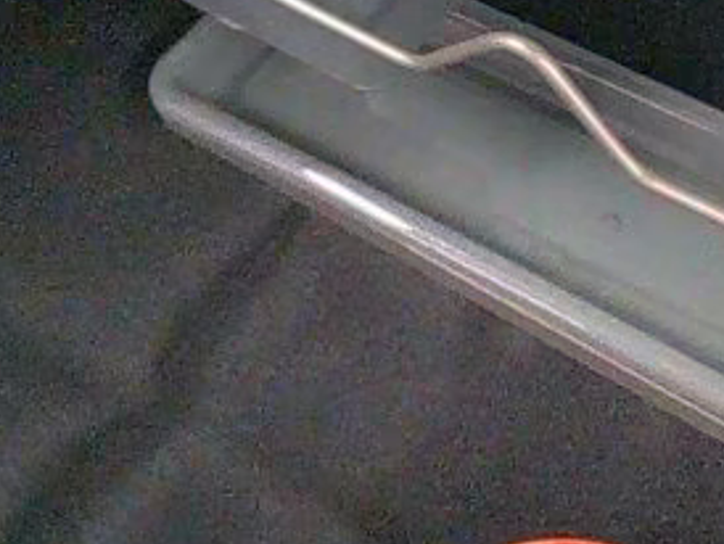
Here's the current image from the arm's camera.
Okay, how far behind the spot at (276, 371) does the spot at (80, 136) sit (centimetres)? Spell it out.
Four centimetres

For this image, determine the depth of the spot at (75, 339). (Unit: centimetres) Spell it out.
Twenty-six centimetres

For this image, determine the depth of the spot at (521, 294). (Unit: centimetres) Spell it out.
Twenty-three centimetres

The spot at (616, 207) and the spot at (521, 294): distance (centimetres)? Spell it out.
Three centimetres

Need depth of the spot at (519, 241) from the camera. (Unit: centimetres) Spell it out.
Twenty-four centimetres

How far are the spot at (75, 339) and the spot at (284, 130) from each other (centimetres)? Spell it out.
Seven centimetres

